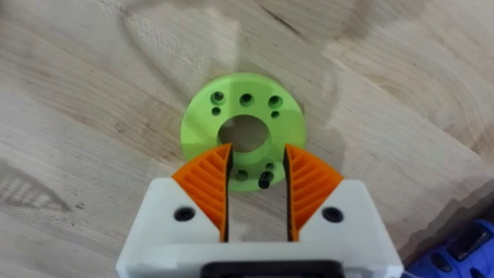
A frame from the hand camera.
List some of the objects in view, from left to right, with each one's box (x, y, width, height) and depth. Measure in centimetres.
black screw: [174, 207, 21, 15], 9.2 cm
green plastic ring: [181, 73, 125, 119], 17.9 cm
black screw: [258, 178, 12, 11], 20.4 cm
black screw: [322, 207, 22, 16], 9.2 cm

